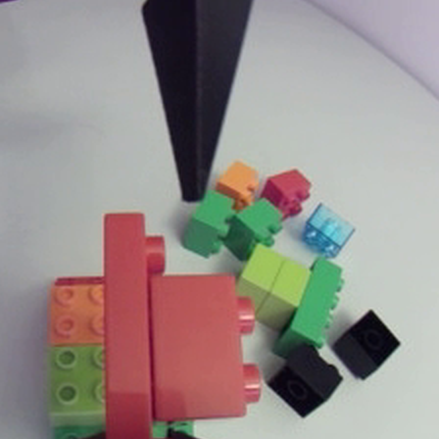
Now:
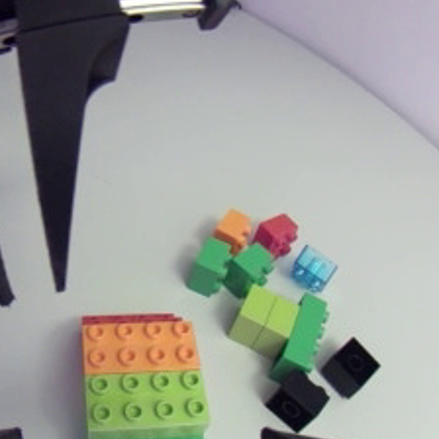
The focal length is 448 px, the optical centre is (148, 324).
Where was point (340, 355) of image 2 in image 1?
[355, 330]
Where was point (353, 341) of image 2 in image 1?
[371, 315]
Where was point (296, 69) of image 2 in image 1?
[313, 25]
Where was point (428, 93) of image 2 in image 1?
out of view
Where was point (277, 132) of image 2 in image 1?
[290, 85]
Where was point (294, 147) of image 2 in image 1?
[309, 102]
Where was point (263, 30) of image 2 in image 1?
out of view
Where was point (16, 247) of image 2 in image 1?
out of view
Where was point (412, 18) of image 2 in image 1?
out of view
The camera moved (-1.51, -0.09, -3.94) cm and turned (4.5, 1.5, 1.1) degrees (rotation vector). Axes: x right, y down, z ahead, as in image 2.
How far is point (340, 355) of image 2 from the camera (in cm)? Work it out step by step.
Match in image 1: (355, 330)
Lens distortion: too large to triangulate
Estimated depth ≈ 30.2 cm
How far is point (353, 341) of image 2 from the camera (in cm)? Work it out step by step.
Match in image 1: (371, 315)
Lens distortion: too large to triangulate
Estimated depth ≈ 30.5 cm
